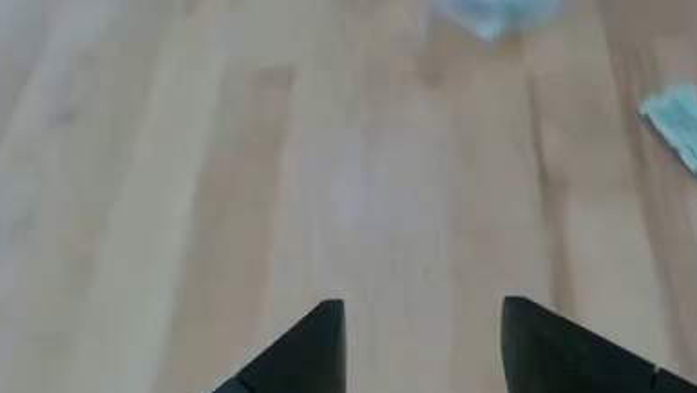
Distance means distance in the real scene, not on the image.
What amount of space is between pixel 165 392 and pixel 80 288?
79mm

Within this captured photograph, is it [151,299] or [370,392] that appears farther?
[151,299]

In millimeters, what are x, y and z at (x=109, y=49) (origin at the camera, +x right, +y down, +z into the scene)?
(-163, -100, 408)

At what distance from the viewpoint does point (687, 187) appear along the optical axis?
0.931 ft

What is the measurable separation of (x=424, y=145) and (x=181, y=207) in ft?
0.45

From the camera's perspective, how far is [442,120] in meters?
0.33

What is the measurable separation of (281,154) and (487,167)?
0.12 m

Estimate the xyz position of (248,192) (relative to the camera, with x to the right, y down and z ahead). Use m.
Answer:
(-0.054, -0.002, 0.325)

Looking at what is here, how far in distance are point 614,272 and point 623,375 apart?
0.21m

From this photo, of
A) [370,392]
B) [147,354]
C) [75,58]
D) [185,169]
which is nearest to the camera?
[370,392]

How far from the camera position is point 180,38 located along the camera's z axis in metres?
0.40

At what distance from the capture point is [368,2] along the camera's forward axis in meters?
0.39

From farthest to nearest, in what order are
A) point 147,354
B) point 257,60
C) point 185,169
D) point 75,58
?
1. point 75,58
2. point 257,60
3. point 185,169
4. point 147,354

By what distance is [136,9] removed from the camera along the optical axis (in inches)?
16.76

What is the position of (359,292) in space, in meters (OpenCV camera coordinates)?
(0.005, 0.047, 0.283)

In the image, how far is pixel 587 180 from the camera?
0.29m

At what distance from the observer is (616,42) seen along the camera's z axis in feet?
1.12

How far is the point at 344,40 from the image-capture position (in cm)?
37.5

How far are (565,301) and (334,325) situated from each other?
7.89 inches

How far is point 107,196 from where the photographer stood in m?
0.34

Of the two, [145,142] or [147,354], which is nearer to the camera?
[147,354]

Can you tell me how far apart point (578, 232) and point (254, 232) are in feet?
0.54

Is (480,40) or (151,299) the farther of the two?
(480,40)
